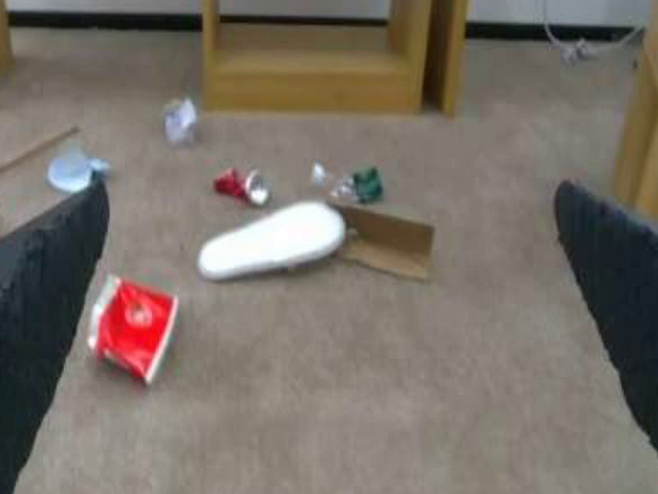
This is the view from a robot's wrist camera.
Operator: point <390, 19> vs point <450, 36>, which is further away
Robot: point <390, 19>
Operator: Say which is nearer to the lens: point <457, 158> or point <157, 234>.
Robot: point <157, 234>
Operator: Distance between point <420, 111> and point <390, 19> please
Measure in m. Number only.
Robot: 0.32
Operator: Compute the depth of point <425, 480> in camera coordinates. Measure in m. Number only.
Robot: 0.67
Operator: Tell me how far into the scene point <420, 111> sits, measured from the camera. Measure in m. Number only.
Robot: 1.49
